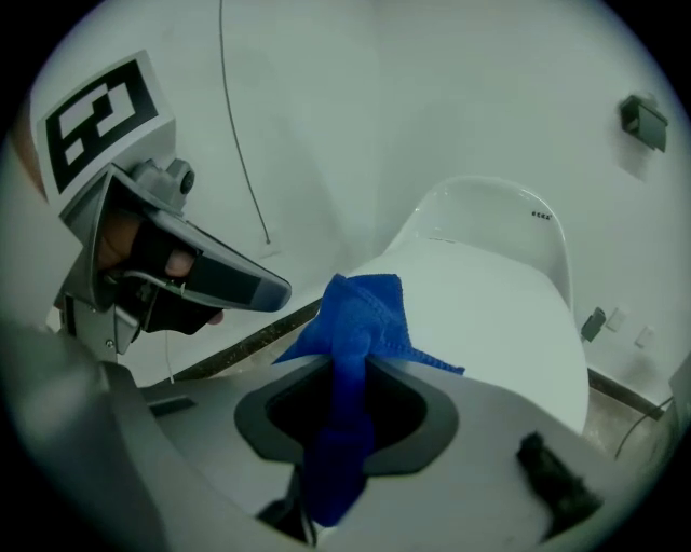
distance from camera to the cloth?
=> 4.1 in
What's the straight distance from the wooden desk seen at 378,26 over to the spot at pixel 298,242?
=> I can't answer that: there isn't a wooden desk in the photo.
